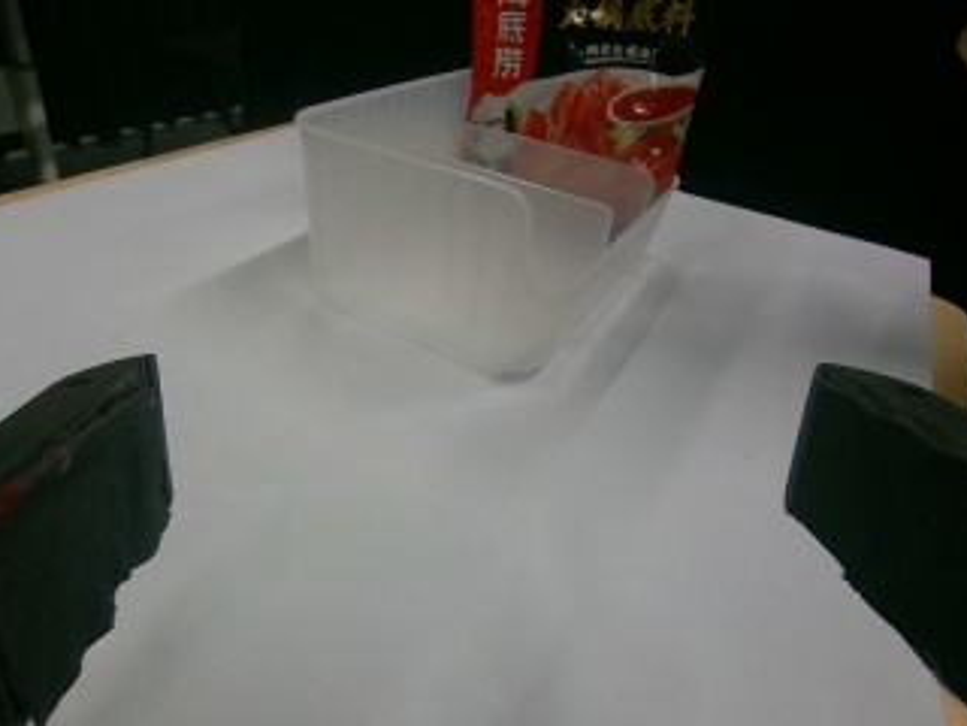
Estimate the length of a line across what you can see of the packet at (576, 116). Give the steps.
True size ≈ 13.5 cm
Endpoints: (469, 116), (690, 116)
Apparent size = 690 - 469 = 221 px
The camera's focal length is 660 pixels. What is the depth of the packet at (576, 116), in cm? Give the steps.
Distance = focal length · true size / apparent size = 660 · 13.5 / 221 = 40.3 cm
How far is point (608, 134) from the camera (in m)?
0.405
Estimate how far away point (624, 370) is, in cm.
32.4
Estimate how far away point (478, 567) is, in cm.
21.8
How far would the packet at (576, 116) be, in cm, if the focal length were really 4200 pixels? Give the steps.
Distance = focal length · true size / apparent size = 4200 · 13.5 / 221 = 256.6 cm
